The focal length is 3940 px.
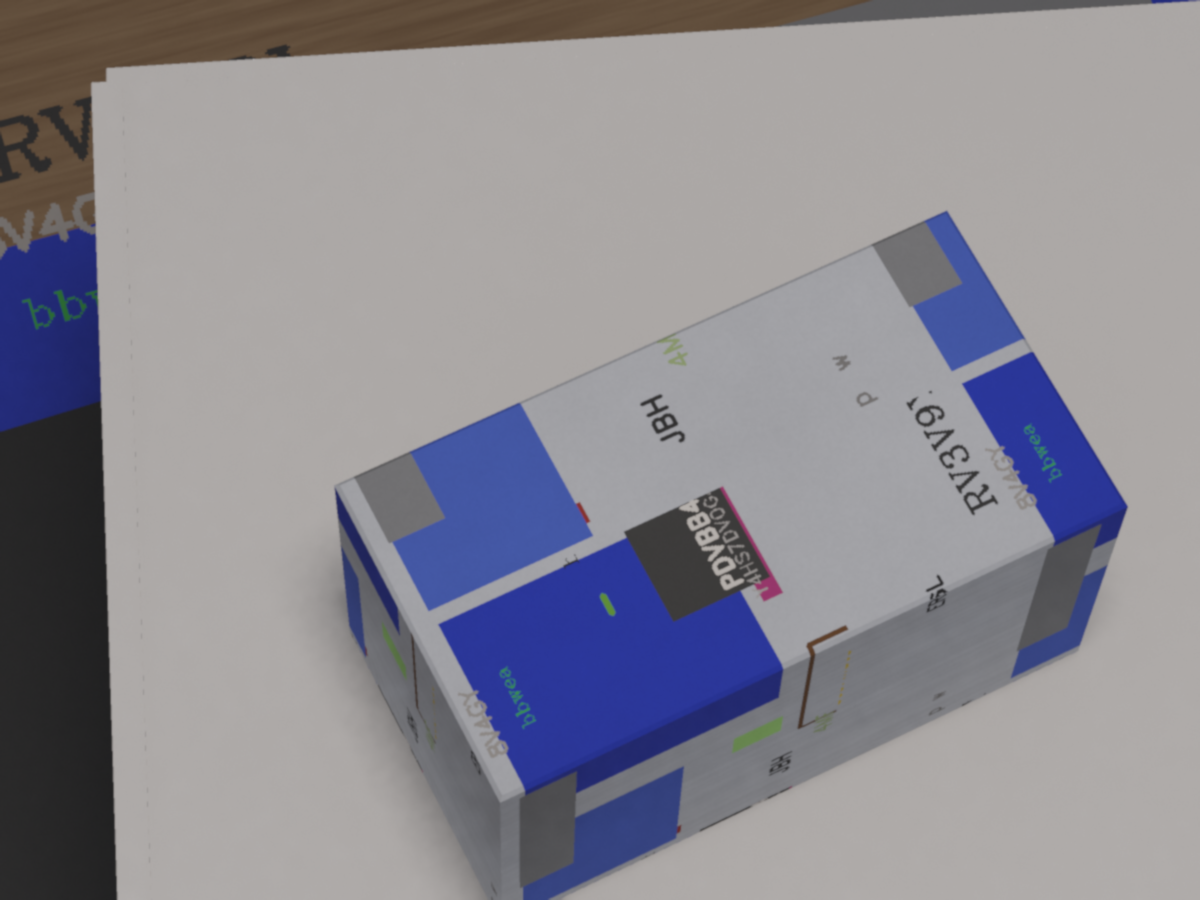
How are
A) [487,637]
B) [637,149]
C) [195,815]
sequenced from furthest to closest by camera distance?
[637,149]
[195,815]
[487,637]

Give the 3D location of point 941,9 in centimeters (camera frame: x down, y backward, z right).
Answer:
(-11.4, -102.0, 8.8)

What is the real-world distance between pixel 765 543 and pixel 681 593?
0.018 meters

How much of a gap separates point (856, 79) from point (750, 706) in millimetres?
173

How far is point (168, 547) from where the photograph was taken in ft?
2.508

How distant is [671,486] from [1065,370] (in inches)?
4.80

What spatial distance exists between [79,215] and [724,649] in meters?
0.356

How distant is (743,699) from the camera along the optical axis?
26.98 inches

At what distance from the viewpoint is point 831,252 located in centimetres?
79.4

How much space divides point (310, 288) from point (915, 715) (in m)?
0.150

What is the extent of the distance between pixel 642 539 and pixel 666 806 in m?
0.056

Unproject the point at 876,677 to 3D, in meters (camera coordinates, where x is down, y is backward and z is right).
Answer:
(0.041, -0.711, 0.050)

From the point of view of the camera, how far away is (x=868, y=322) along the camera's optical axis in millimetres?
709

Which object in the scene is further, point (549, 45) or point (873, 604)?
point (549, 45)

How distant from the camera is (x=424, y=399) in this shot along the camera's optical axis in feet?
2.555

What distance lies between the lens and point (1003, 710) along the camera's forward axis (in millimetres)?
754

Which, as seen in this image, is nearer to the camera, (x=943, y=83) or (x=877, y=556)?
(x=877, y=556)

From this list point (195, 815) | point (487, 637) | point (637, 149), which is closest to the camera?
point (487, 637)

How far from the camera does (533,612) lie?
684 millimetres

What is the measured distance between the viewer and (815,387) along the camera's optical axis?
703 millimetres

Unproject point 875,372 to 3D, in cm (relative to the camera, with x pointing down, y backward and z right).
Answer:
(-1.4, -70.5, 4.9)

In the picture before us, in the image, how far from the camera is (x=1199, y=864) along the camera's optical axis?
0.741 metres

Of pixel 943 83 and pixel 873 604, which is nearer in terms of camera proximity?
pixel 873 604
